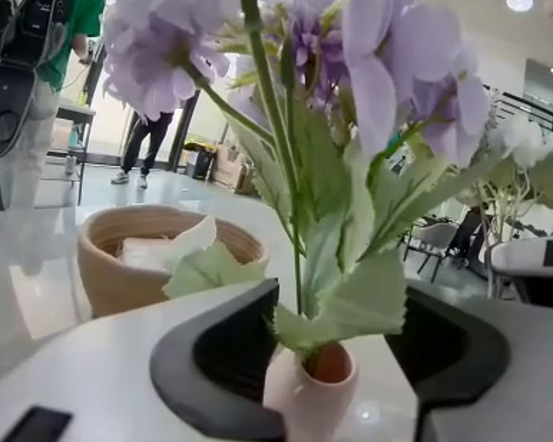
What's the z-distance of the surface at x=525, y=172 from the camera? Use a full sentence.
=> The estimated depth of the surface at x=525, y=172 from the camera is 100mm.
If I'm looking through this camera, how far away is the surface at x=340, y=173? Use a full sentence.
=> Looking through the camera, the surface at x=340, y=173 is about 90mm away.
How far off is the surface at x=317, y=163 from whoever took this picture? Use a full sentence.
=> The surface at x=317, y=163 lies at roughly 92mm from the camera.
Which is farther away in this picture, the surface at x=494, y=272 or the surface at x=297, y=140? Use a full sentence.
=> In terms of distance to the camera, between the surface at x=494, y=272 and the surface at x=297, y=140 the larger belongs to the surface at x=494, y=272.
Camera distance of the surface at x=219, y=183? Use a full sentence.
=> The surface at x=219, y=183 lies at roughly 3762mm from the camera.
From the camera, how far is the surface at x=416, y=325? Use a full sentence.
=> The camera sees the surface at x=416, y=325 at a depth of 74mm.
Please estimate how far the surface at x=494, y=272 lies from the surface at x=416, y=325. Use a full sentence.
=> The vector from the surface at x=494, y=272 to the surface at x=416, y=325 has a length of 116mm.
